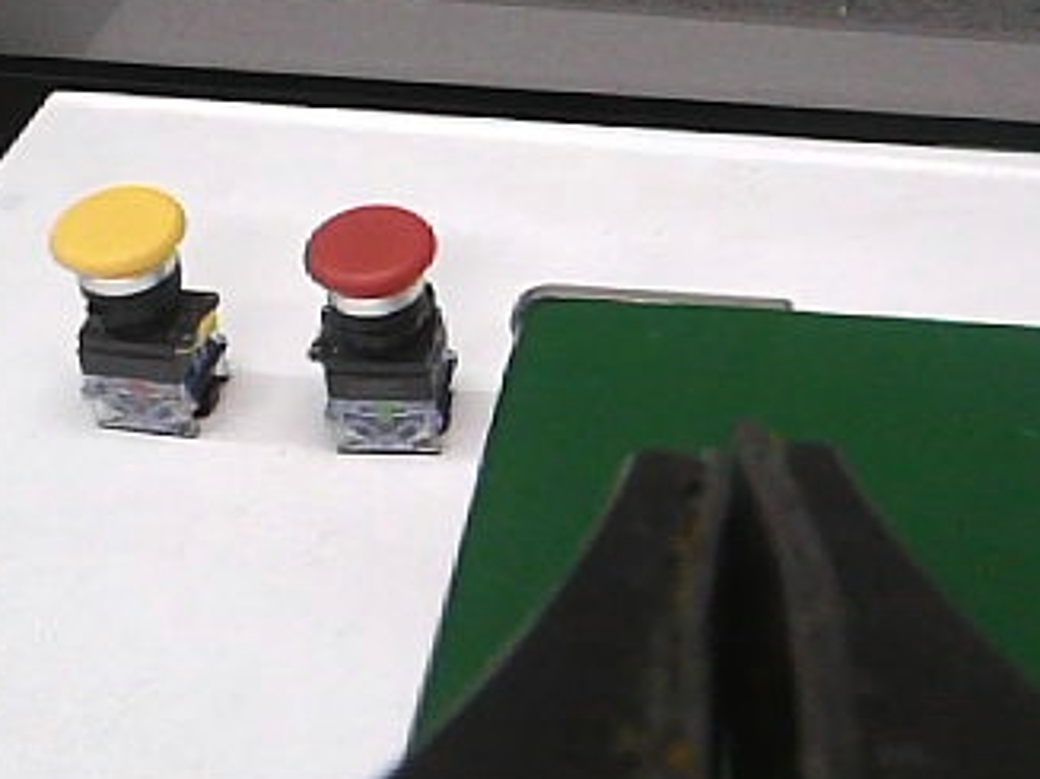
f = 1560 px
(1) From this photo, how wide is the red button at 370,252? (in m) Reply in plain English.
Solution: I'd say 0.037 m.
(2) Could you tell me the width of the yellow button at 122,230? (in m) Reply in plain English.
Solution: Approximately 0.037 m.
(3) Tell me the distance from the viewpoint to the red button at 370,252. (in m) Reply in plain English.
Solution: 0.460 m.
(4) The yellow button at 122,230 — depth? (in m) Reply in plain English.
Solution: 0.464 m from the camera.
